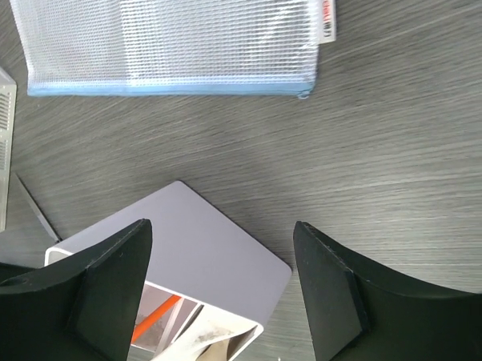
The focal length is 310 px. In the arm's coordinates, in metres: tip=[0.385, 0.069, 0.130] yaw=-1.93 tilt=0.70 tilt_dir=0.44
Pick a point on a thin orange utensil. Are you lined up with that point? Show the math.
Thin orange utensil: at (157, 314)
Where the gripper would land if it went straight down: (299, 160)
Error right in the picture ~ -0.078 m
Error up in the picture ~ -0.122 m
Picture right, in the arm's axes = (cos(yaw), sin(yaw)) = (cos(-1.93), sin(-1.93)) = (-0.352, -0.936)
Picture up, in the arm's axes = (-sin(yaw), cos(yaw)) = (0.936, -0.352)
Move = error right * picture right + error up * picture up = -0.078 * (-0.352, -0.936) + (-0.122) * (0.936, -0.352) = (-0.087, 0.116) m
New position = tip + move = (0.385, 0.069) + (-0.087, 0.116) = (0.298, 0.185) m
Distance to move = sqrt((-0.087)**2 + 0.116**2) = 0.145 m
Lined up (within 0.02 m)? 0.145 >= 0.02, so no
